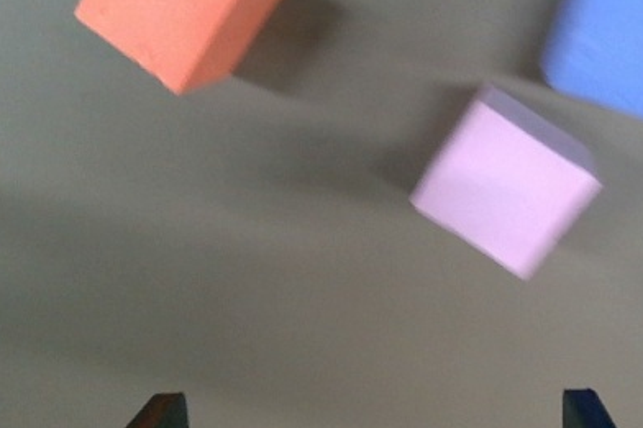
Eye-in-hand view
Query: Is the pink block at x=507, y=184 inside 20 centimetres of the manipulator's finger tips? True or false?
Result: true
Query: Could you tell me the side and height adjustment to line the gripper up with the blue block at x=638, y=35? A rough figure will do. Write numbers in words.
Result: right ten centimetres, then up ten centimetres
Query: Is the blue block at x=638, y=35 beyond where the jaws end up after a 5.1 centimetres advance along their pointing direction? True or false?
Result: true
